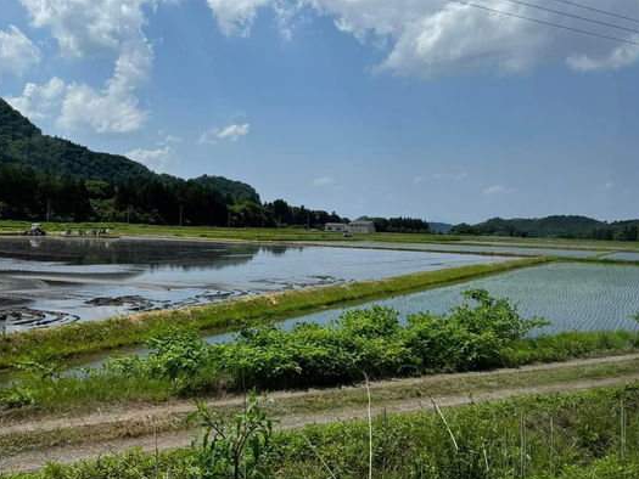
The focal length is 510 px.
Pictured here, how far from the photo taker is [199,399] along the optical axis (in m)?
9.49

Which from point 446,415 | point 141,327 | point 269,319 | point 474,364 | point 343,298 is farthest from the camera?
point 343,298

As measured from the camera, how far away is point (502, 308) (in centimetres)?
1589

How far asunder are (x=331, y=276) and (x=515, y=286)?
36.8ft

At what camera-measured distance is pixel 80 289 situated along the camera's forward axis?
74.6 feet

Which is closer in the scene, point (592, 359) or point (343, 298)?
point (592, 359)

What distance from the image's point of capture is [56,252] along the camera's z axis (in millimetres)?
42747

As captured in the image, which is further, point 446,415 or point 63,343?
point 63,343

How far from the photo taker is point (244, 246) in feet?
209

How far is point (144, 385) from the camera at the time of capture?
961 cm

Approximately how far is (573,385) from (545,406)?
312cm

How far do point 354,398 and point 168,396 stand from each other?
3489mm

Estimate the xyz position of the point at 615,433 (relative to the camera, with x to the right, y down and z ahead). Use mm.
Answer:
(4473, 2941, 7957)

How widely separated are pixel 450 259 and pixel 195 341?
146 feet

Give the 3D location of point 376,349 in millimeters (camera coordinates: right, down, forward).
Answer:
(1308, 2533, 11878)

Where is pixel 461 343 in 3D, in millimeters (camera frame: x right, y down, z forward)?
(3523, 2583, 12883)

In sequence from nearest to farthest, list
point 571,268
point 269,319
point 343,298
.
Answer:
point 269,319, point 343,298, point 571,268

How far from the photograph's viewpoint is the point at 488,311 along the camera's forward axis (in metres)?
15.3

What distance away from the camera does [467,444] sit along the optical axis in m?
6.47

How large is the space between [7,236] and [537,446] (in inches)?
2671

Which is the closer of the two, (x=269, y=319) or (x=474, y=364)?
(x=474, y=364)

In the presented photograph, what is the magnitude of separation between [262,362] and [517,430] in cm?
487

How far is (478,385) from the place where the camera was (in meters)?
11.1
